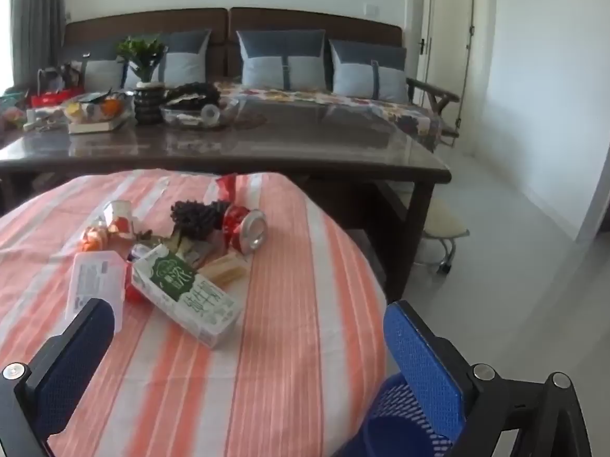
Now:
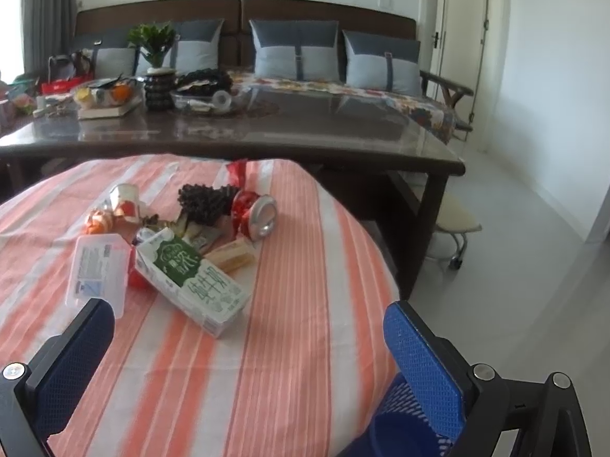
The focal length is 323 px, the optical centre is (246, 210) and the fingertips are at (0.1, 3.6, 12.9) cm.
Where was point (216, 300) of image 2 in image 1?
[211, 312]
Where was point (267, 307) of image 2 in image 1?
[259, 317]
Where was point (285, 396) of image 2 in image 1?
[279, 402]
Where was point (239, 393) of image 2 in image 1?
[235, 400]
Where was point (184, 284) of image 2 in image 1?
[180, 298]
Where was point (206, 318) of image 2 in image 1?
[201, 330]
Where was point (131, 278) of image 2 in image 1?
[128, 293]
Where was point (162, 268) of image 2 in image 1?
[158, 284]
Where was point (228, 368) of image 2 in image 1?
[224, 377]
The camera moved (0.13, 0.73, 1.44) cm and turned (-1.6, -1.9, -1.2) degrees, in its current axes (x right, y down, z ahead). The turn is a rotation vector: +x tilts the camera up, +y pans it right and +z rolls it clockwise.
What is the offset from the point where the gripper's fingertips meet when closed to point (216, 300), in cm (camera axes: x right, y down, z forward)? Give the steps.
Match in image 1: (211, 312)
Lens distortion: small
Corrected for the turn = (211, 312) rotated by (1.6, 1.9, 1.2) degrees = (220, 301)
Parallax in x = 220 - 216 = 4 px, too small to triangulate
Depth: about 29.0 cm
Right of the camera: about -2.8 cm
Down from the camera: about 8.3 cm
From the fingertips = (right, down, depth) - fingertips = (-2.8, 8.3, 29.0) - (0.1, 3.6, 12.9) = (-2.9, 4.7, 16.1) cm
Between the fingers? no
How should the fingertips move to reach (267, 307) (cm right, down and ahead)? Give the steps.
Match in image 1: (259, 317)
Lens distortion: small
Corrected for the turn = (259, 317) rotated by (1.6, 1.9, 1.2) degrees = (267, 308)
Parallax in y = 308 - 307 = 1 px, too small to triangulate
Depth: about 33.7 cm
Right of the camera: about 2.3 cm
Down from the camera: about 10.5 cm
From the fingertips = (right, down, depth) - fingertips = (2.3, 10.5, 33.7) - (0.1, 3.6, 12.9) = (2.2, 6.9, 20.8) cm
Between the fingers? no
